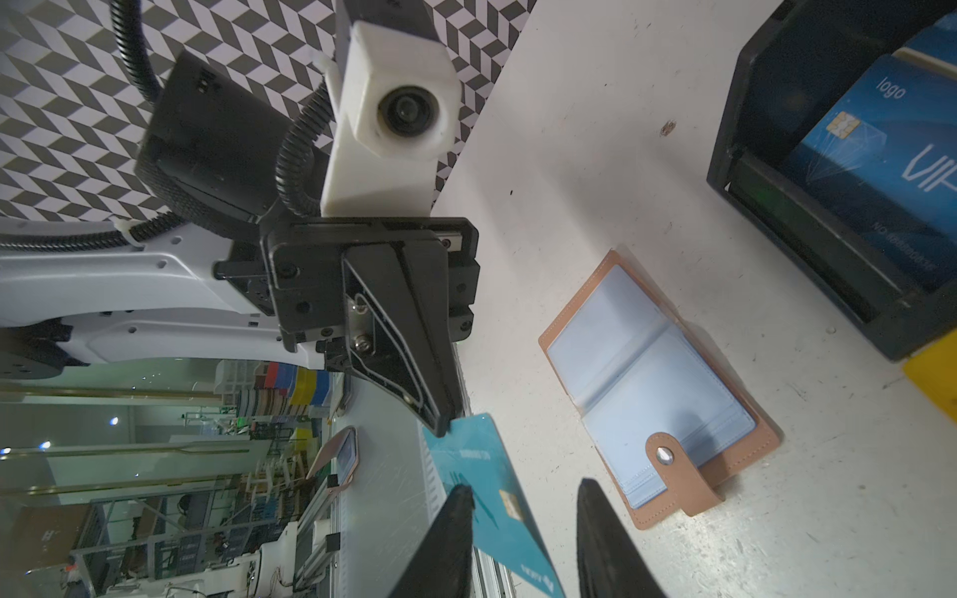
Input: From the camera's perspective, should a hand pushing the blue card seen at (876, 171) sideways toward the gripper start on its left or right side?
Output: Right
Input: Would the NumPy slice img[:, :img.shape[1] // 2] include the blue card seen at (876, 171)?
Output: No
